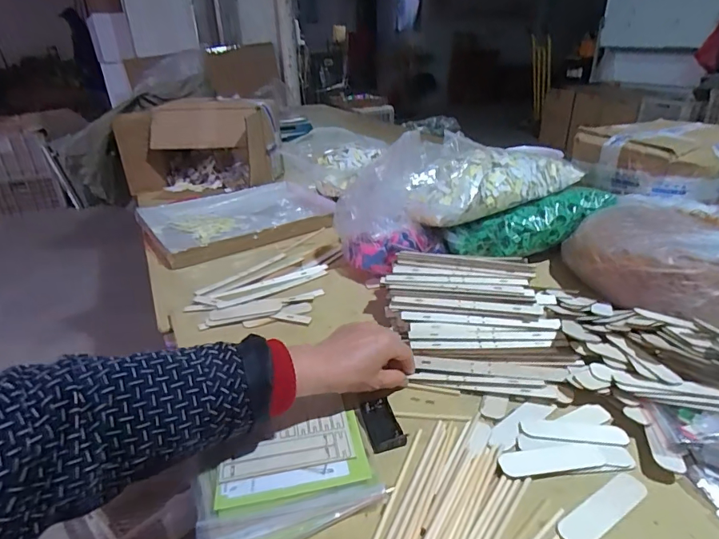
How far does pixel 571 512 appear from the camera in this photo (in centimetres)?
38.9

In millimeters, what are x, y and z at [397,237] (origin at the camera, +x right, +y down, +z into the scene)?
(60, -50, 703)

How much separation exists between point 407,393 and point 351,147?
2.259ft

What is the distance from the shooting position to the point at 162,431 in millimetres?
367

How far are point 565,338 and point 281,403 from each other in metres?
0.358

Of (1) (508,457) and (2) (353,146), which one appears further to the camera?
(2) (353,146)

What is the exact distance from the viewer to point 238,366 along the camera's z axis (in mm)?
406

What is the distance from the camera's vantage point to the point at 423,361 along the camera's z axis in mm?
557

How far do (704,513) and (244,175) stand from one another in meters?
1.179

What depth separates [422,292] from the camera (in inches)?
24.91

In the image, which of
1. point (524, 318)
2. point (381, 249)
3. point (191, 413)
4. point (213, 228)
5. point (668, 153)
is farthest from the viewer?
point (213, 228)

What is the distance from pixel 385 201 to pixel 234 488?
1.557 feet

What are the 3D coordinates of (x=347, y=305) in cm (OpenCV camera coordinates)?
(-1.8, 5.5, 68.6)

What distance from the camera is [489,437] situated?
462 mm

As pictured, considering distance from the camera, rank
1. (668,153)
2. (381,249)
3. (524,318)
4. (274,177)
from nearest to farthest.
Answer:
(524,318), (381,249), (668,153), (274,177)

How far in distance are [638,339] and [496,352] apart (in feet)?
0.573

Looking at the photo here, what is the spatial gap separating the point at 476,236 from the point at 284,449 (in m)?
0.462

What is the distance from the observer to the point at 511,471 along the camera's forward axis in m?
0.424

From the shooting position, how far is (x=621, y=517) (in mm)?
385

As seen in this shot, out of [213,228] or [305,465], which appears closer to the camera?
[305,465]

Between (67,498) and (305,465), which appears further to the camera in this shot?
(305,465)

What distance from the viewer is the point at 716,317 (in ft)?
1.988

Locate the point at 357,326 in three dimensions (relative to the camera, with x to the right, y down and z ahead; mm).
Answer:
(-2, 63, 499)
